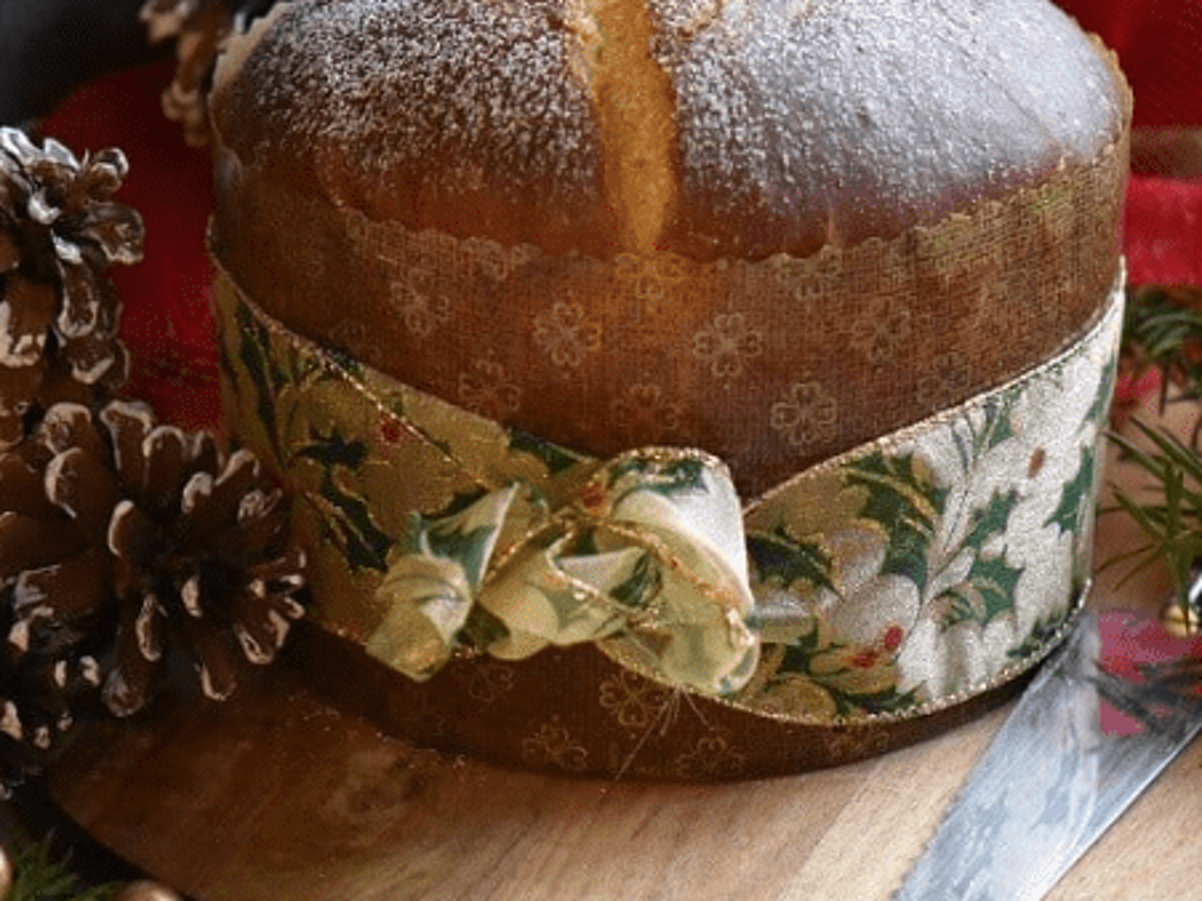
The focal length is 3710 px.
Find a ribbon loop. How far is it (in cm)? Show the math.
Location: (582, 574)
Endpoints: (377, 593), (744, 561)
Apparent size = √((744 - 377)² + (593 - 561)²) = 368 px
True size ≈ 6.6 cm
Depth = focal length × true size / apparent size = 3710 × 6.6 / 368 = 66.5 cm
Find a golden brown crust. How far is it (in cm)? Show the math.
Location: (662, 83)
Endpoints: (222, 83), (1118, 75)
Apparent size = √((1118 - 222)² + (83 - 75)²) = 896 px
True size ≈ 16.4 cm
Depth = focal length × true size / apparent size = 3710 × 16.4 / 896 = 67.9 cm
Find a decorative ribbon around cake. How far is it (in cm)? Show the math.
Location: (680, 537)
Endpoints: (241, 441), (1088, 569)
Apparent size = √((1088 - 241)² + (569 - 441)²) = 857 px
True size ≈ 15.9 cm
Depth = focal length × true size / apparent size = 3710 × 15.9 / 857 = 68.8 cm
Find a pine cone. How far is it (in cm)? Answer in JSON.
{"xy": [142, 547], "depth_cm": 69.6}
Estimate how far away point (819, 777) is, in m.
0.711
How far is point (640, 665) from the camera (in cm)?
67.8
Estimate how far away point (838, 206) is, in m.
0.663
